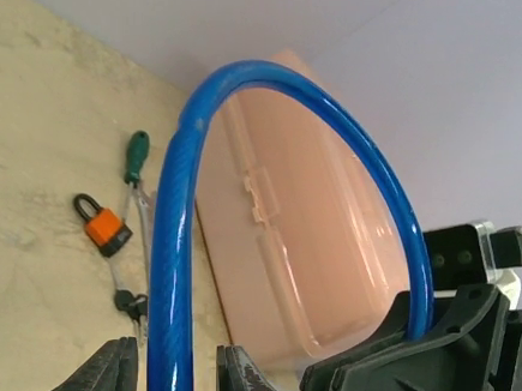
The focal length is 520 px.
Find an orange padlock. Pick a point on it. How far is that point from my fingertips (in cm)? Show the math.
Where the fingertips would meet: pixel (176, 354), depth ≈ 14.8 cm
Orange padlock: pixel (106, 229), depth ≈ 54.6 cm
Ahead = object depth − fingertip depth = 54.6 − 14.8 = 39.8 cm
Right of the fingertips ≈ -9.7 cm
Down from the fingertips ≈ -6.6 cm
Straight-line distance = √(ahead² + right² + down²) = √(39.8² + (-9.7)² + (-6.6)²) = 41.5 cm
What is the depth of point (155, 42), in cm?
76.5
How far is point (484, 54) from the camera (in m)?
0.742
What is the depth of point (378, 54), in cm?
84.1
